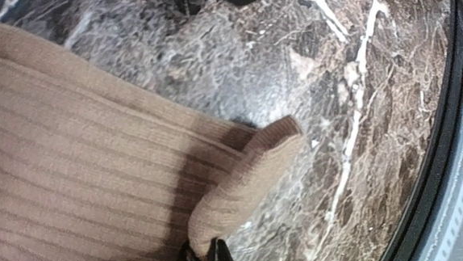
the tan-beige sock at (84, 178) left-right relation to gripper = Left
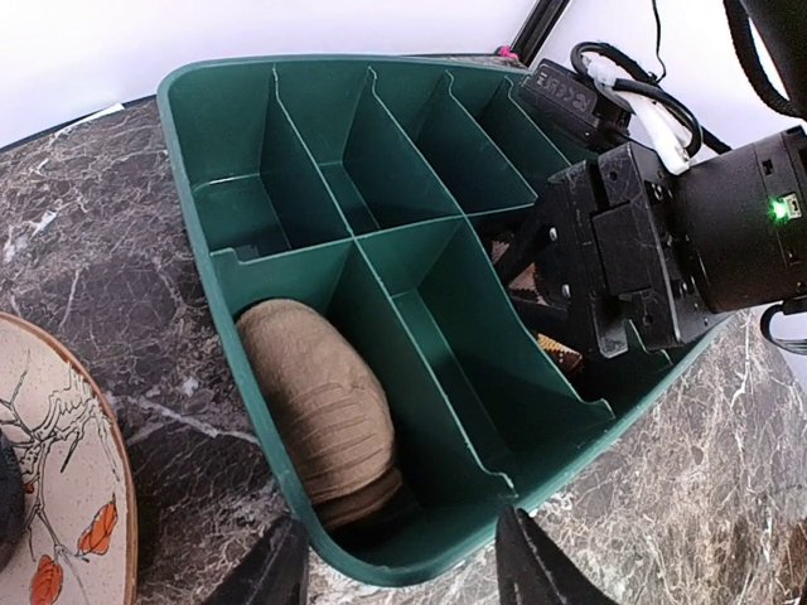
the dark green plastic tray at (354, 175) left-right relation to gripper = Left
